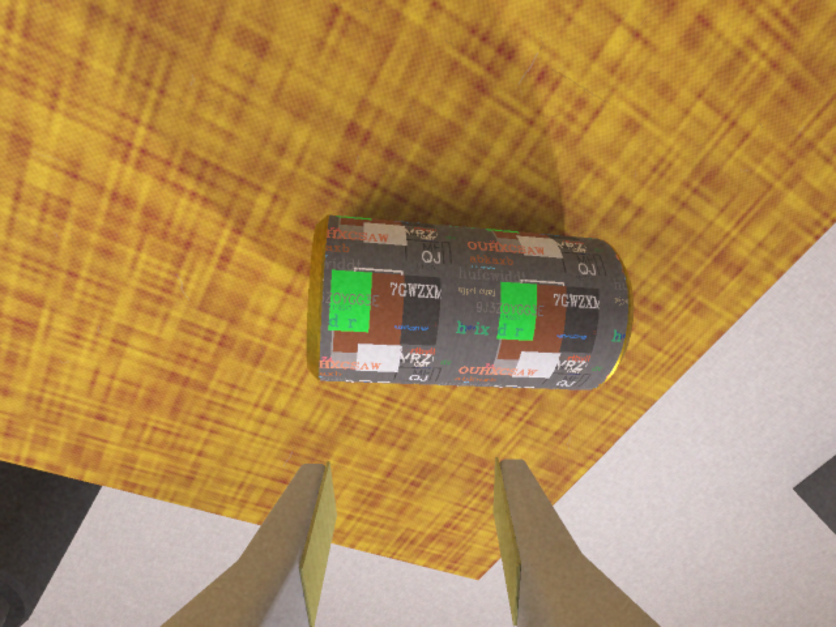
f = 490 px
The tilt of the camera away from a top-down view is 31°.
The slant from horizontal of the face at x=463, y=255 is 63°.
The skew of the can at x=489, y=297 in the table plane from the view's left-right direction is 7°.
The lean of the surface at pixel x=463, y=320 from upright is 69°.
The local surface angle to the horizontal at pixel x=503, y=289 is 41°.
